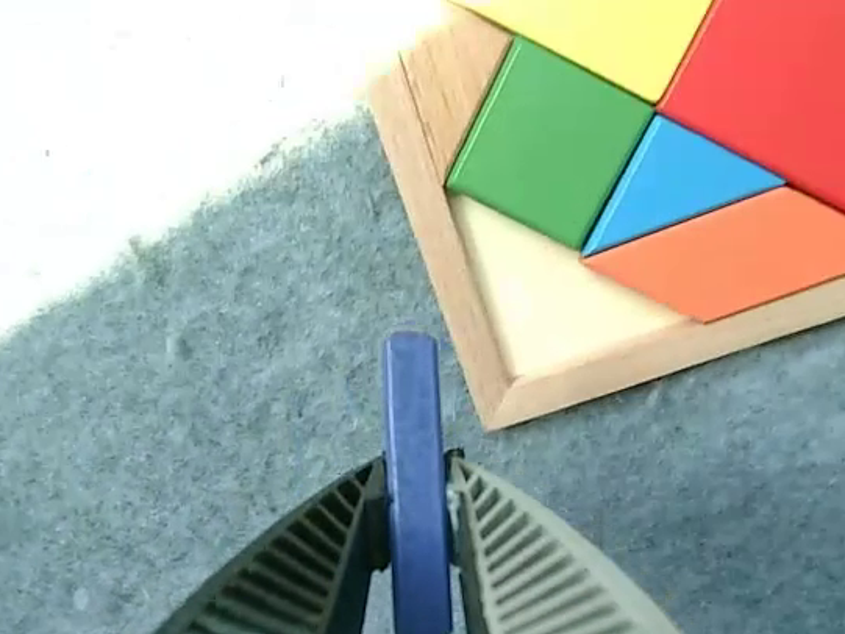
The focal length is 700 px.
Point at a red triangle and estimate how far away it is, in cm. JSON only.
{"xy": [781, 78], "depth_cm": 15.5}
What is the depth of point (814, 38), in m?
0.152
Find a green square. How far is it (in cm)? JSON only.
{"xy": [556, 131], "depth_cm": 16.1}
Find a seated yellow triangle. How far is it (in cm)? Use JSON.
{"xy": [633, 42], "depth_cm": 15.4}
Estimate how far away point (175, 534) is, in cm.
20.7
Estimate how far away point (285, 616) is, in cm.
9.1
